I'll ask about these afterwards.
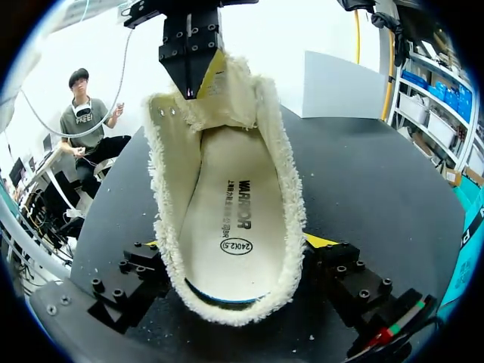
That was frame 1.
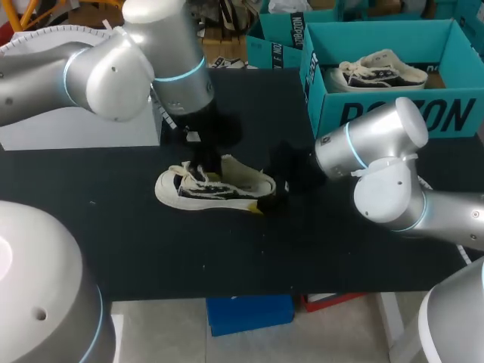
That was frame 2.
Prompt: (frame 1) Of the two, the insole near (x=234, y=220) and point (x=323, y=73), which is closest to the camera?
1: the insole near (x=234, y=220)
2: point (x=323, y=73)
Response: 1

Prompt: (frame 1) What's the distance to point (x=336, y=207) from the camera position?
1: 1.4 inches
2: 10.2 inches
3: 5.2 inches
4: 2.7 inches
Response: 3

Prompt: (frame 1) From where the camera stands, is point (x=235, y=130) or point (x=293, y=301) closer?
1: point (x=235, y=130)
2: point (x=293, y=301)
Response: 2

